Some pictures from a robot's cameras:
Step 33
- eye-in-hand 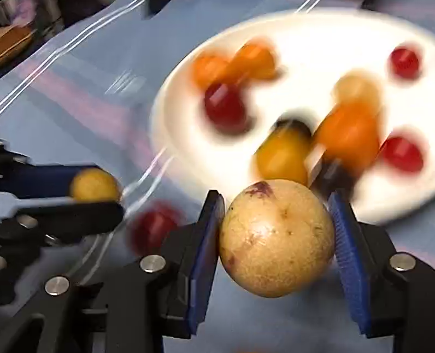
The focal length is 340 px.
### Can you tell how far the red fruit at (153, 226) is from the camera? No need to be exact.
About 19 centimetres.

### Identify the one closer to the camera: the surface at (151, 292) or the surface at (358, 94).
Going with the surface at (151, 292).

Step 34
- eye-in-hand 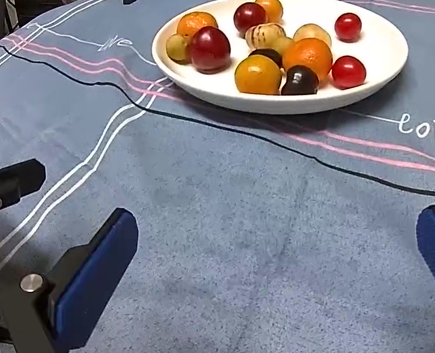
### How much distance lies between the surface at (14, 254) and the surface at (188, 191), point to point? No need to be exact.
Best guess: 13 centimetres.

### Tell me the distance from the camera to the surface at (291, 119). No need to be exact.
26 centimetres.

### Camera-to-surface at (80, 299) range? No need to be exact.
8 centimetres, roughly.

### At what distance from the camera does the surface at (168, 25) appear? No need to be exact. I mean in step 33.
The surface at (168, 25) sits about 43 centimetres away.

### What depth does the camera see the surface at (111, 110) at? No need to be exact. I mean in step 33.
It's roughly 32 centimetres from the lens.

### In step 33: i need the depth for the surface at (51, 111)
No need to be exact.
It's 35 centimetres away.

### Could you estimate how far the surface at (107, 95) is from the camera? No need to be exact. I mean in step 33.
Estimated at 35 centimetres.

